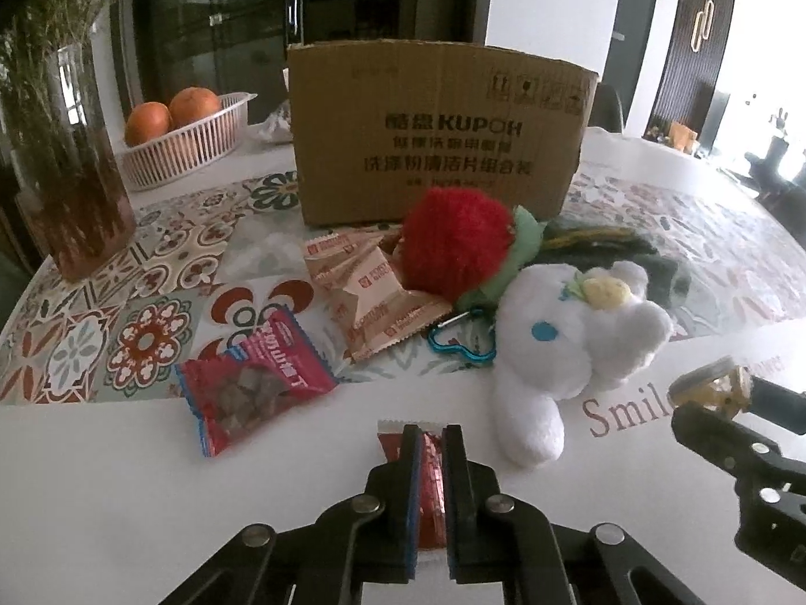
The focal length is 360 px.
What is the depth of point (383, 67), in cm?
18.3
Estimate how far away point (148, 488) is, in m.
0.137
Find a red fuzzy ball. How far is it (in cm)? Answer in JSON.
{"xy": [458, 235], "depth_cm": 19.2}
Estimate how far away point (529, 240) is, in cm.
20.9
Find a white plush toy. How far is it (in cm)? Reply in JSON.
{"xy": [568, 329], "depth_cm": 16.1}
